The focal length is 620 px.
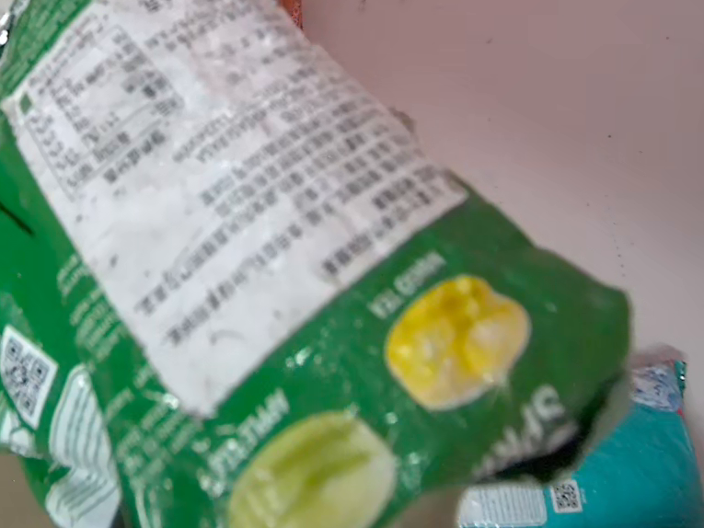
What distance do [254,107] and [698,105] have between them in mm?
393

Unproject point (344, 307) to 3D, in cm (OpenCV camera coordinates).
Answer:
(-0.1, 0.4, 6.6)

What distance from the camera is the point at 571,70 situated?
409 millimetres

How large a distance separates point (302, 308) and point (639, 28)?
1.352 ft

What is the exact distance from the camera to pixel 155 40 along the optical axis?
7.7 cm

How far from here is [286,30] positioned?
8.4 cm

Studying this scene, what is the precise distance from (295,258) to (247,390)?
13 mm

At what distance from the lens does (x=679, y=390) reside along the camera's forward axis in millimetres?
365

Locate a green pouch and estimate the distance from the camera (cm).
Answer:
(238, 194), 7.0 cm

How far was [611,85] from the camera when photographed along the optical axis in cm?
40.6

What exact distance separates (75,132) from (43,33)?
0.019 metres

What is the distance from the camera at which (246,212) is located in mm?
69

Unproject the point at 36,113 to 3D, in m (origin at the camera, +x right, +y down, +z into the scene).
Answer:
(-0.044, -0.019, 0.078)

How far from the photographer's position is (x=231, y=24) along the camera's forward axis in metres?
0.080

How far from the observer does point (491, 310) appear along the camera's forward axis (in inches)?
2.70

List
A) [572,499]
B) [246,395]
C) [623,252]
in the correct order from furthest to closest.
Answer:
[623,252], [572,499], [246,395]

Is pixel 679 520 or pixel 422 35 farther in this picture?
pixel 422 35

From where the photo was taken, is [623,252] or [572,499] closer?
[572,499]
